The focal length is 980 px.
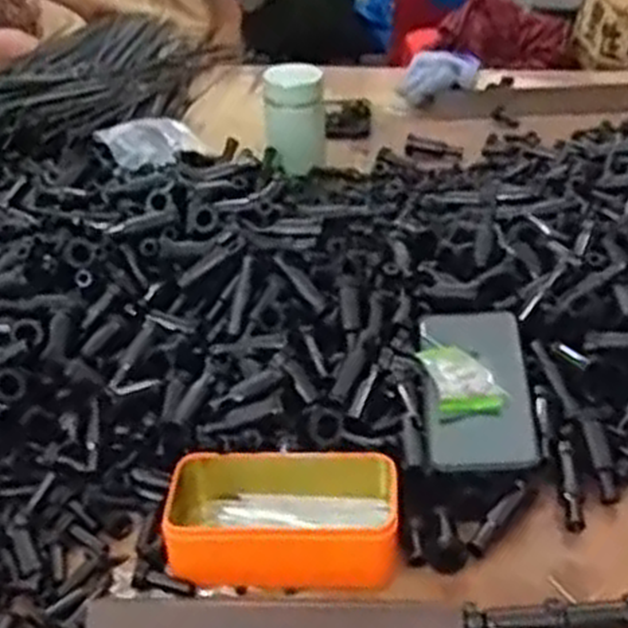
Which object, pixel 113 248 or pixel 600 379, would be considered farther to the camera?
pixel 113 248

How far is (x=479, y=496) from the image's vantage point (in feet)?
2.096

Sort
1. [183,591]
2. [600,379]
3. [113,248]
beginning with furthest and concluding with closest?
1. [113,248]
2. [600,379]
3. [183,591]

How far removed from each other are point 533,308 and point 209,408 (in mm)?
262

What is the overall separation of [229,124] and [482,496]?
0.730 m

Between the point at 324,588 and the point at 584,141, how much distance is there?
0.668 m

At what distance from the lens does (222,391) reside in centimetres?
70.0

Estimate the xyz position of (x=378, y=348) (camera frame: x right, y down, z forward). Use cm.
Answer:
(4.9, 2.7, 73.6)

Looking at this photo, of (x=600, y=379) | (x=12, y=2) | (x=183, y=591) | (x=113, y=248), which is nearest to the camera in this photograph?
(x=183, y=591)

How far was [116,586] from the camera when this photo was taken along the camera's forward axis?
2.005ft

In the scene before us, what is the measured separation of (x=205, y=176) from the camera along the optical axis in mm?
914

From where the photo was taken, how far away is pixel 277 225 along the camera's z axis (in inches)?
33.52

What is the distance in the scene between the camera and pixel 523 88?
49.18 inches

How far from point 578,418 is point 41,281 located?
1.383ft

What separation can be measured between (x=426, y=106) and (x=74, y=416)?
0.677 metres

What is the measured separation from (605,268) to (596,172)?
0.250m

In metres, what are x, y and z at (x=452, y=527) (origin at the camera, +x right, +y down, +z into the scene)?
(0.089, 0.138, 0.626)

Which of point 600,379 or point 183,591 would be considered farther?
point 600,379

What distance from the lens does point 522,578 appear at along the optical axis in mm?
604

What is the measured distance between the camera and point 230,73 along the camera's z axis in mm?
1365

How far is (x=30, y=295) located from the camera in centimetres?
76.9

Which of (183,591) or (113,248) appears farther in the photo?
(113,248)

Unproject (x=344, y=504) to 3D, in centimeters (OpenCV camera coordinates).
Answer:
(2.0, 12.5, 63.8)
